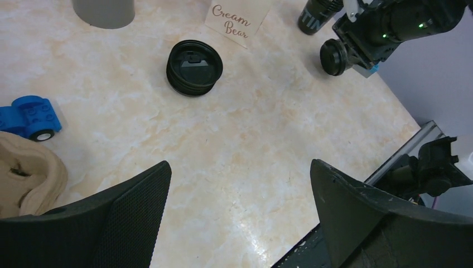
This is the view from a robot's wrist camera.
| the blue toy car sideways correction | Left 28.5 cm |
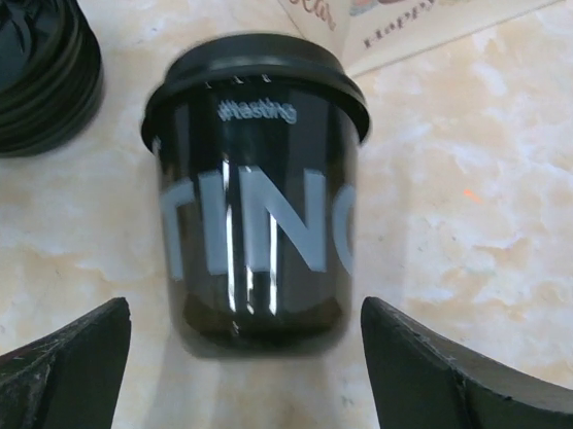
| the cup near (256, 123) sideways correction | Right 0.3 cm |
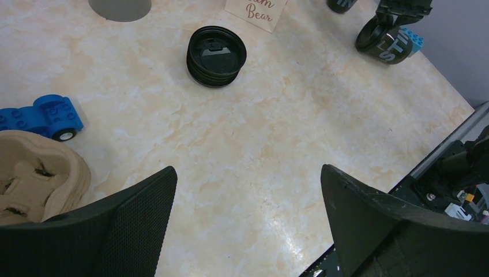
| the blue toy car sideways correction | Left 26.3 cm |
